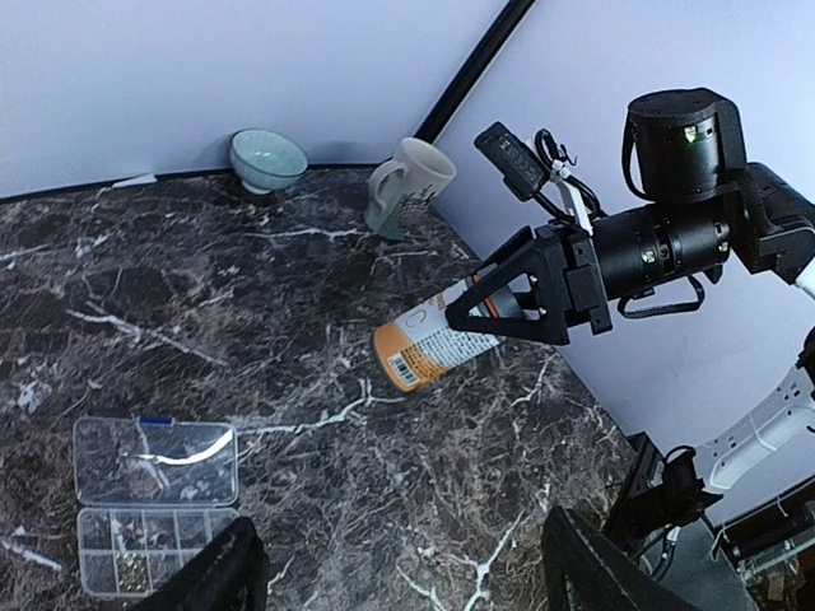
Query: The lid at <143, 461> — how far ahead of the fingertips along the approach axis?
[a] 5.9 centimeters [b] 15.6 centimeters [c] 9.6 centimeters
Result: b
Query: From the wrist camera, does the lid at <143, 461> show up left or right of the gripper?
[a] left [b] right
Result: a
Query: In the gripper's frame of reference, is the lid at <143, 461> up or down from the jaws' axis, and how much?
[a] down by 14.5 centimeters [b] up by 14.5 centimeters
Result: a
